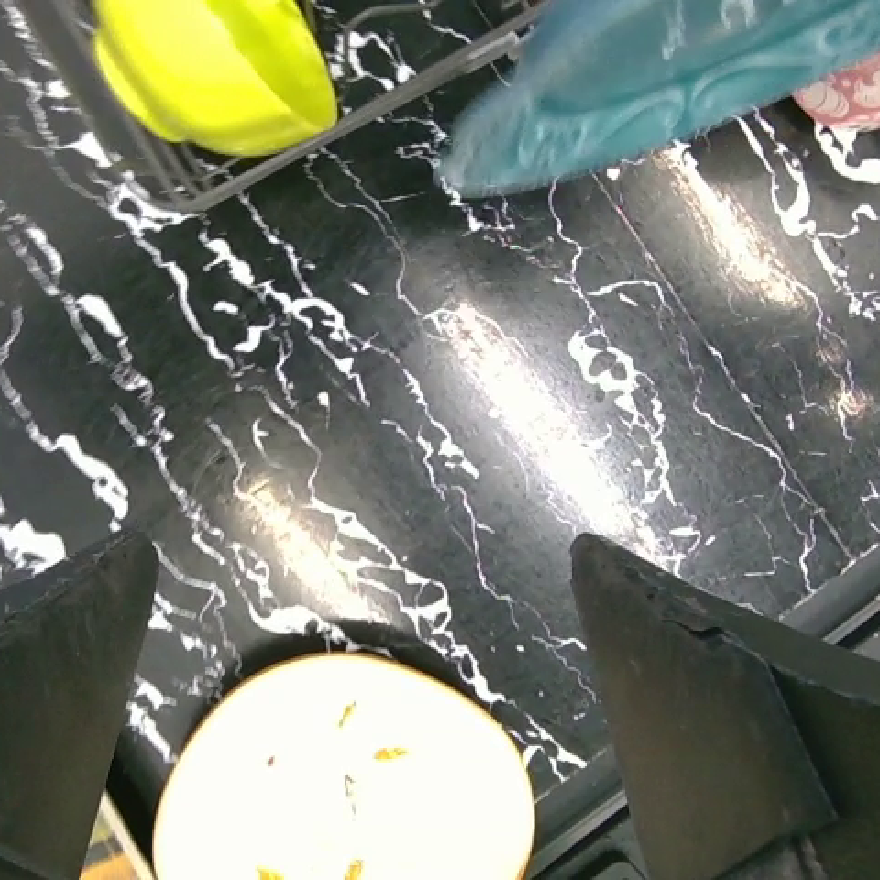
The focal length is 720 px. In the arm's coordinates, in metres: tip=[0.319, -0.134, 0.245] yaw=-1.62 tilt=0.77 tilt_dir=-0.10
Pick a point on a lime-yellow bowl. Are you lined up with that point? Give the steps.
Lime-yellow bowl: pixel (219, 74)
Where the gripper would land, going straight down: (352, 440)
Gap right in the picture ≈ -0.048 m
Gap up in the picture ≈ 0.136 m
Picture right, in the arm's axes = (cos(yaw), sin(yaw)) = (cos(-1.62), sin(-1.62)) = (-0.049, -0.999)
Picture up, in the arm's axes = (-sin(yaw), cos(yaw)) = (0.999, -0.049)
Move = gap right × picture right + gap up × picture up = -0.048 × (-0.049, -0.999) + 0.136 × (0.999, -0.049) = (0.138, 0.041) m
New position = tip + move = (0.319, -0.134) + (0.138, 0.041) = (0.457, -0.093) m
Distance to move = √(0.138² + 0.041²) = 0.144 m
Lined up (within 0.02 m)? 0.144 ≥ 0.02, so no
